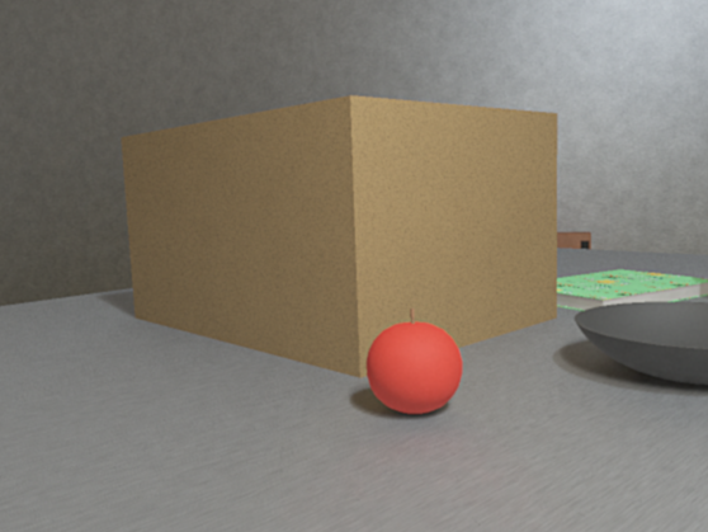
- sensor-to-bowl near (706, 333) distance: 58 cm
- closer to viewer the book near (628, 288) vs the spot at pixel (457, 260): The spot at pixel (457, 260)
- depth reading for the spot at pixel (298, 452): 39 cm
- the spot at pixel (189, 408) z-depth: 47 cm
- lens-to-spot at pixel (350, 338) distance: 54 cm
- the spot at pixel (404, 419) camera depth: 44 cm
